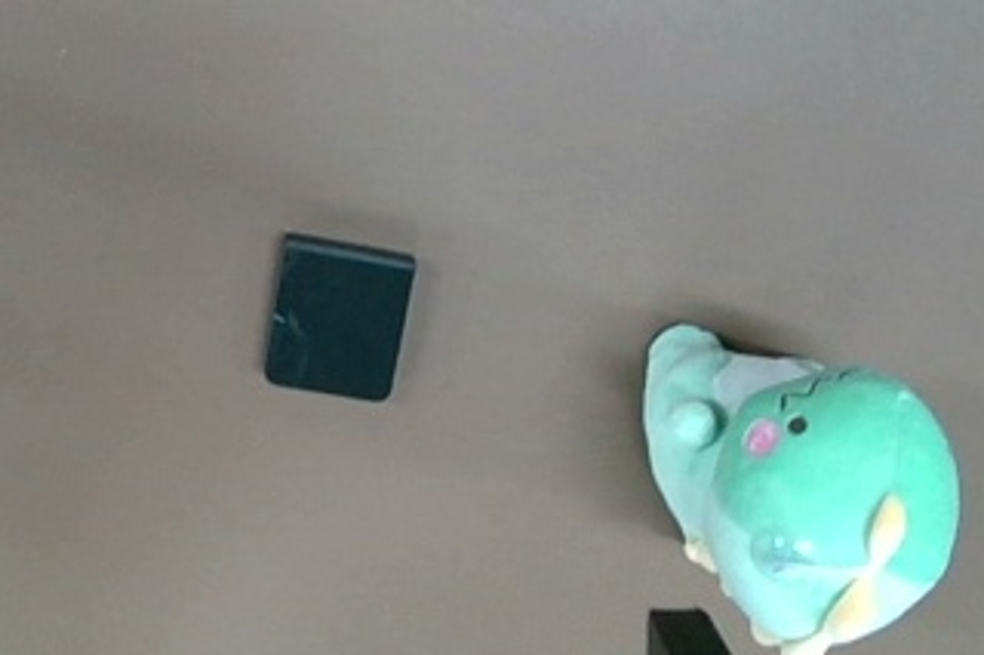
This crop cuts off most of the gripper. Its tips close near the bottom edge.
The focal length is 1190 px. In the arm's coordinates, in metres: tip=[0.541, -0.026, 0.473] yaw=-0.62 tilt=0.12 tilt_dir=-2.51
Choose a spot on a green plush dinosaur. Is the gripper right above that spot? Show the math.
Green plush dinosaur: pixel (801, 502)
Where the gripper would land: (381, 106)
Gap right in the image ~ 0.176 m
Gap up in the image ~ -0.143 m
Image right, in the arm's axes = (cos(yaw), sin(yaw)) = (cos(-0.62), sin(-0.62)) = (0.814, -0.581)
Image up, in the arm's axes = (-sin(yaw), cos(yaw)) = (0.581, 0.814)
Move = gap right * image right + gap up * image up = 0.176 * (0.814, -0.581) + (-0.143) * (0.581, 0.814) = (0.060, -0.219) m
New position = tip + move = (0.541, -0.026) + (0.060, -0.219) = (0.601, -0.245) m
Distance to move = sqrt(0.060**2 + (-0.219)**2) = 0.227 m
Lined up (within 0.02 m)? 0.227 >= 0.02, so no
